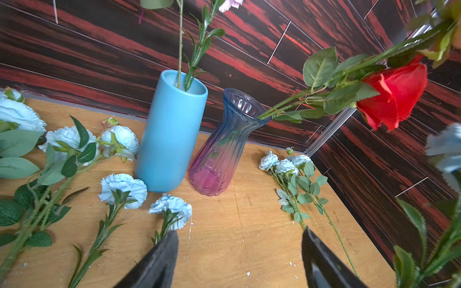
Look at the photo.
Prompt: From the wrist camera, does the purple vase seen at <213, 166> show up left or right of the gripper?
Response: left

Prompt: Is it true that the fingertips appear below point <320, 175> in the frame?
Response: yes

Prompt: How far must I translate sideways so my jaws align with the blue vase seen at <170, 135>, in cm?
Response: left by 10.4 cm

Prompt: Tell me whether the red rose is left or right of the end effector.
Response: right

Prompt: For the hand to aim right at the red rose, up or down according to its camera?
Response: up

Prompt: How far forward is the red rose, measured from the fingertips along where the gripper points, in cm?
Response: 10.5 cm

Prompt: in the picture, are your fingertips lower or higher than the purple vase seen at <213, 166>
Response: lower

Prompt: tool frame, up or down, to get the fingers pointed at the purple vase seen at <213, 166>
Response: down

